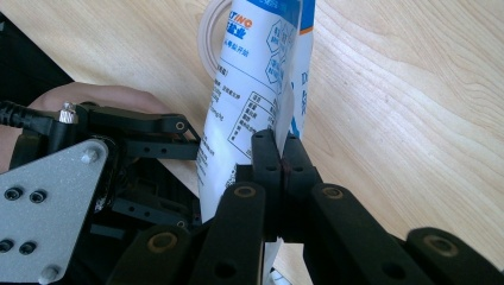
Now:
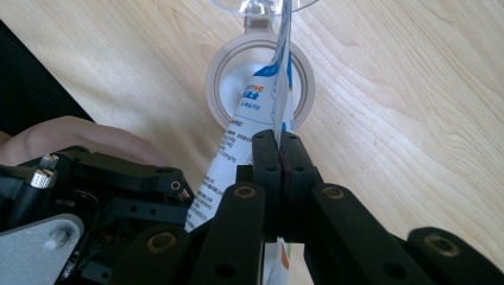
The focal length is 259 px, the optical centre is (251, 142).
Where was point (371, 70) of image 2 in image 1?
[376, 23]
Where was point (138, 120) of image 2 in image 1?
hidden
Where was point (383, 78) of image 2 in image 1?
[390, 30]
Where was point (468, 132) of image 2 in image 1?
[491, 79]
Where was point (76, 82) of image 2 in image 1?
[77, 65]
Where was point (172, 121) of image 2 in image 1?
[174, 96]
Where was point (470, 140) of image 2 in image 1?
[493, 88]
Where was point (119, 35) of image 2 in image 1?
[113, 13]
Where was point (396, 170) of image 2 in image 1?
[411, 127]
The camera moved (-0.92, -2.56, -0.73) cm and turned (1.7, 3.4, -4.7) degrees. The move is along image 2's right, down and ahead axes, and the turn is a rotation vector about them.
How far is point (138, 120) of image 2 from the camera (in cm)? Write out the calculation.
Same point in image 1: hidden, so can't triangulate
Depth by eye ≈ 27.1 cm
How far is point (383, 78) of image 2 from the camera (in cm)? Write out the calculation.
Same point in image 1: (390, 30)
Lens distortion: small
With the camera's turn undone = (390, 30) rotated by (-1.7, -3.4, 4.7) degrees = (377, 53)
Shift in y = 53 - 78 = -25 px
Pixels from centre = 53 - 142 = -89 px
Depth = (focal length * move down - pixels from centre * move ahead) / shift = (259 * (-2.56) - (-89) * (-0.73)) / (-25) = (-663.04 - 64.97) / (-25) = -728.01 / (-25) = 29.1 cm
